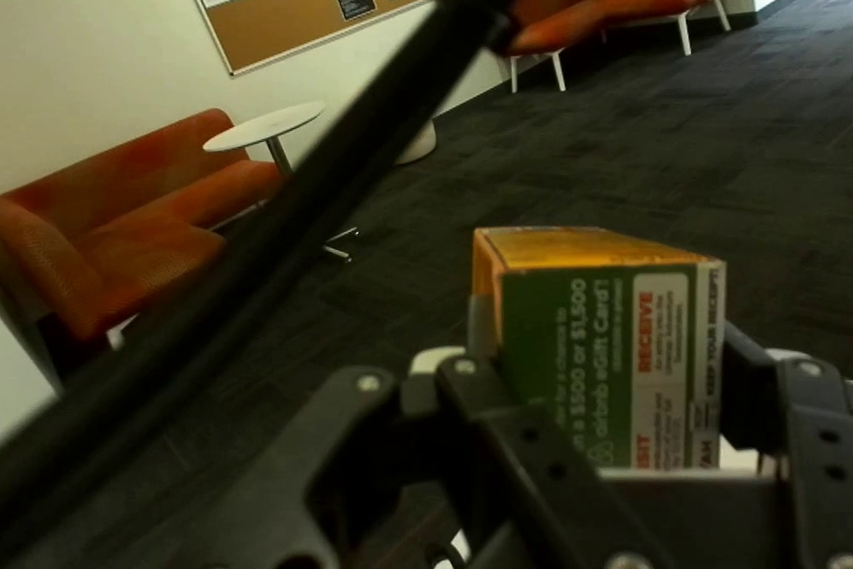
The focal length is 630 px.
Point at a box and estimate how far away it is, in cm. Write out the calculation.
Position in the image: (610, 300)
Edges: (500, 345), (720, 351)
Size in pixels = √((720 - 500)² + (351 - 345)²) = 220 px
Real size ≈ 4.8 cm
Depth = focal length · real size / size in pixels = 630 · 4.8 / 220 = 13.7 cm
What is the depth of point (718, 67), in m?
4.276
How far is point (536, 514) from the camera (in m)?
0.080
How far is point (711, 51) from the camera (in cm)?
466.3
